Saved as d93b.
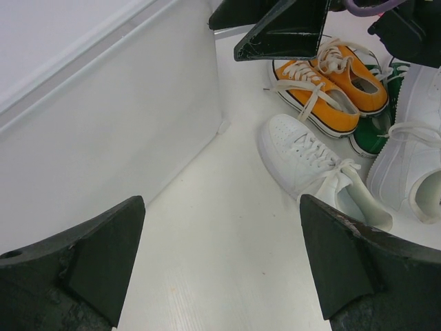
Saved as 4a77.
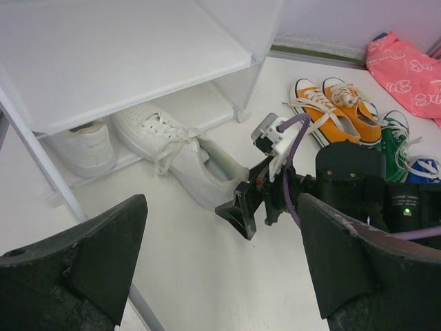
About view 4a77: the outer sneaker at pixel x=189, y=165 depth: 43.8 cm.
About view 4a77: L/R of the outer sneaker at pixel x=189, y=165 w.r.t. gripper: Left.
